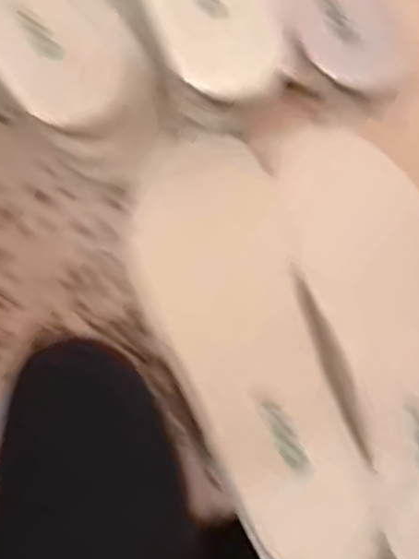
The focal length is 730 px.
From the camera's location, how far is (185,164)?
42.7 centimetres

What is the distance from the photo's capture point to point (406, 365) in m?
0.40

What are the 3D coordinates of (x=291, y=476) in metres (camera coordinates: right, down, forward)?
(0.042, 0.103, 0.384)

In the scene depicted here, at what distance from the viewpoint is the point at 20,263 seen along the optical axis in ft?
1.38

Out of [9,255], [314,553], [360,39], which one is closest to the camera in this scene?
[314,553]

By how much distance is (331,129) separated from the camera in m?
0.45

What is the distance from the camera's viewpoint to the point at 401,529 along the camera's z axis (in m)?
0.38

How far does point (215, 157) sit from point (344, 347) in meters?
0.13

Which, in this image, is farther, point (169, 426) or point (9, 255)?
point (9, 255)

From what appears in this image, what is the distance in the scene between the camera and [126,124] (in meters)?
0.43

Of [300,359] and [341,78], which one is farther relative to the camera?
[341,78]

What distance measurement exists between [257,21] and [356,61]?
7.0 cm

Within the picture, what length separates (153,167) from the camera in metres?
0.43

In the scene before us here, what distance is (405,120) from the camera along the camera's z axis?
0.46 metres

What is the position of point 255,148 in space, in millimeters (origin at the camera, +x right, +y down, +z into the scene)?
(27, -78, 432)

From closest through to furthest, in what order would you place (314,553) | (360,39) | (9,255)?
(314,553)
(9,255)
(360,39)

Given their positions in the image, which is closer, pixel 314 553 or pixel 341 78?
pixel 314 553

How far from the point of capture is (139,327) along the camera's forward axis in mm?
410

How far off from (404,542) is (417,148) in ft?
0.75

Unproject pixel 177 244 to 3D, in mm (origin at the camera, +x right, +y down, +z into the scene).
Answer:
(-19, -20, 418)

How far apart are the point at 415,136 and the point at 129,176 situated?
0.18 m

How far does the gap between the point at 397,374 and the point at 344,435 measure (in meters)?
0.04

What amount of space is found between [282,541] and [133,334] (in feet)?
0.44
